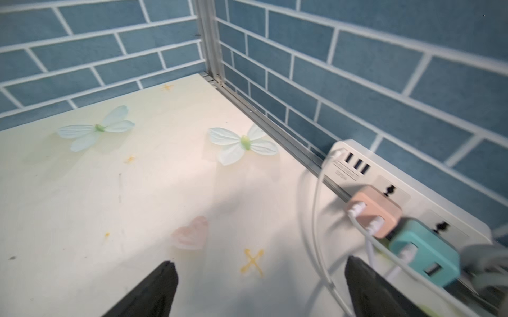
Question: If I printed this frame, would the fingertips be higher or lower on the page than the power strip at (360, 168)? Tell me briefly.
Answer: In the frame, the fingertips appear lower than the power strip at (360, 168).

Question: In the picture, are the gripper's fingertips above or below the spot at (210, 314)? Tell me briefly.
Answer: The gripper's fingertips appear above the spot at (210, 314) in the picture.

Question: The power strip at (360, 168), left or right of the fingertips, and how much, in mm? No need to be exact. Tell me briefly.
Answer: Probably 126 mm right.

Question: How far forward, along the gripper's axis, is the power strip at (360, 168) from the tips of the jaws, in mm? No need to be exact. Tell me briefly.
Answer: Roughly 131 mm.

